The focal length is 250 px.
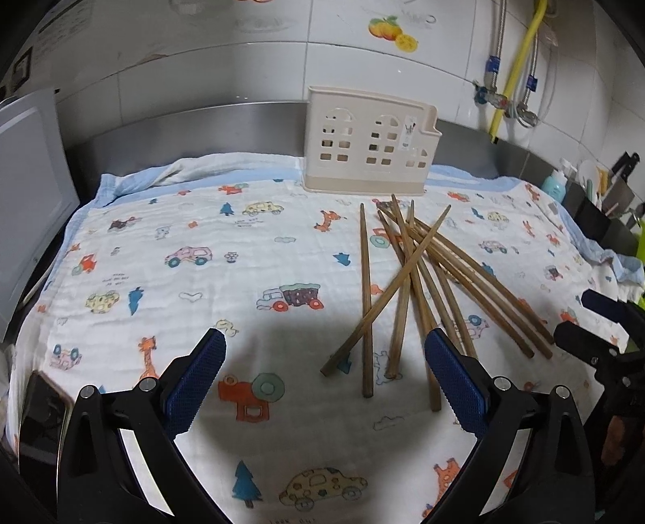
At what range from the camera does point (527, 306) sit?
0.21m

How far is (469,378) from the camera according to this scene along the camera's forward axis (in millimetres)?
69

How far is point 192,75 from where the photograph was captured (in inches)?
10.77

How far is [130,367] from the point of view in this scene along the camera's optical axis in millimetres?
135

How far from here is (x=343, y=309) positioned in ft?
0.66

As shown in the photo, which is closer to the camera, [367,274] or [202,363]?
[202,363]

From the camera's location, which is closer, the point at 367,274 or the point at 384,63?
the point at 367,274

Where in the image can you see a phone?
(43, 408)

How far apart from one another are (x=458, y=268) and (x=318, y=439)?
22.0 centimetres

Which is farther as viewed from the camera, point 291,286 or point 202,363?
point 291,286

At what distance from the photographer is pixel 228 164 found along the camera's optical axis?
349 mm

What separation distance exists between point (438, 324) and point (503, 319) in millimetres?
75

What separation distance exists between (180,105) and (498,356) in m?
0.53

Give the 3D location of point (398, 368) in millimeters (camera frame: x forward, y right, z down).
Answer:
(164, 55, 77)

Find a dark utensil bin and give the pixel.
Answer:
[594,216]

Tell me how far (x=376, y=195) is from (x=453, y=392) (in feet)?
1.00

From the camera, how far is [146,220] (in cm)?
26.4

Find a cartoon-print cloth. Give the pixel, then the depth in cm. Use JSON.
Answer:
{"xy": [201, 282], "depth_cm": 20.5}

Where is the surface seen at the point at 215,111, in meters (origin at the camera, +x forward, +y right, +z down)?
(0.308, -0.165, -0.231)

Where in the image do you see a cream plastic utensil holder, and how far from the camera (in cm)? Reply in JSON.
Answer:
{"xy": [369, 150], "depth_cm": 30.0}

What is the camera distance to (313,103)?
0.830ft
